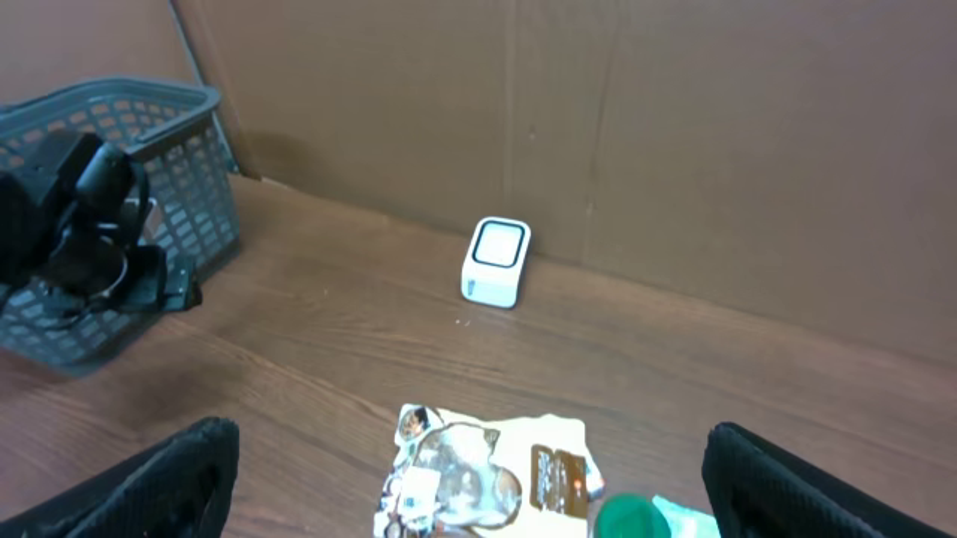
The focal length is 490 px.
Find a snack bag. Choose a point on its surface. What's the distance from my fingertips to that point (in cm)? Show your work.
Where the fingertips would meet: pixel (473, 444), depth ≈ 9.5 cm
Snack bag: pixel (497, 478), depth ≈ 53.2 cm
Ahead = object depth - fingertip depth = 53.2 - 9.5 = 43.7 cm
Right of the fingertips ≈ 2.5 cm
Down from the fingertips ≈ 19.9 cm
Total distance = √(ahead² + right² + down²) = √(43.7² + 2.5² + 19.9²) = 48.1 cm
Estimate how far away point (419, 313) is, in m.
0.77
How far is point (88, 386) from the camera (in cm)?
67.8
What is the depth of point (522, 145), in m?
0.75
